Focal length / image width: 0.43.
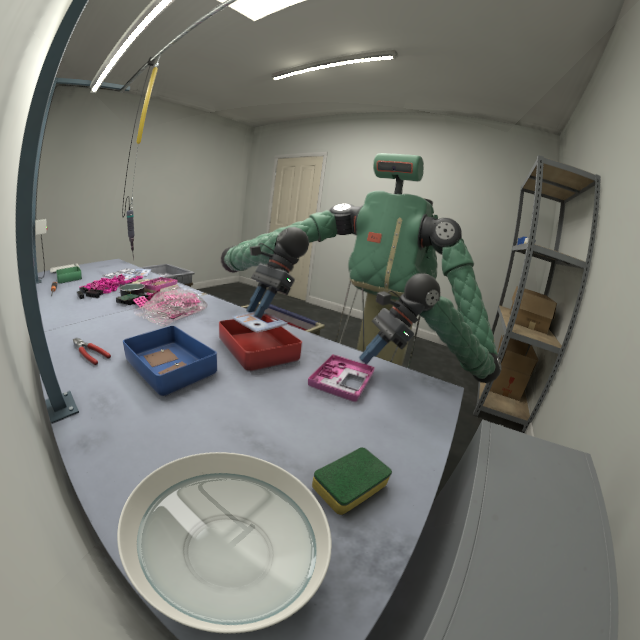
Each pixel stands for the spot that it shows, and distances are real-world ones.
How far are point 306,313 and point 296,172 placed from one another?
1951 mm

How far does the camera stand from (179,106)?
2481mm

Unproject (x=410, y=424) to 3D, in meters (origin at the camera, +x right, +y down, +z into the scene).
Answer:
(0.172, 0.199, 0.483)

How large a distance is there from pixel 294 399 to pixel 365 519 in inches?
10.96

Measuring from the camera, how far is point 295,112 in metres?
2.939

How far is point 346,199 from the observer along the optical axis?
10.338 ft

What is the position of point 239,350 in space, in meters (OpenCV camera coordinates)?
(-0.181, 0.068, 0.602)

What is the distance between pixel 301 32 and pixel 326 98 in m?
1.286

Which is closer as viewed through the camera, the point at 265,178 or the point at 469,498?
the point at 469,498

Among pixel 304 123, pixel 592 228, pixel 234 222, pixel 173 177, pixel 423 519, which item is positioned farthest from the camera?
pixel 234 222

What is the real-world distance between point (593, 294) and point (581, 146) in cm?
126.6

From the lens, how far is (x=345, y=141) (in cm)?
294.8

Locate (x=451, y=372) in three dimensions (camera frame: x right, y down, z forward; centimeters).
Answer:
(119.8, 47.8, 230.4)

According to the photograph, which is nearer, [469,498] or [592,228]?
[469,498]

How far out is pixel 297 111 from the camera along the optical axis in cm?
290.0

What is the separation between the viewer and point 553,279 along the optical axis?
5.956 feet

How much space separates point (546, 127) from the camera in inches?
63.56

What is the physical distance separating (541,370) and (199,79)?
4.123 metres

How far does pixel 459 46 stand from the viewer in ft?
3.477

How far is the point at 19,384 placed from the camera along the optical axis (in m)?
0.249

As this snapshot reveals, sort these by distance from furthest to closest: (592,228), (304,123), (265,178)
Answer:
1. (265,178)
2. (304,123)
3. (592,228)

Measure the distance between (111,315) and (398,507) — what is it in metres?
0.966

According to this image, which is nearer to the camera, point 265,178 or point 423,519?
point 423,519
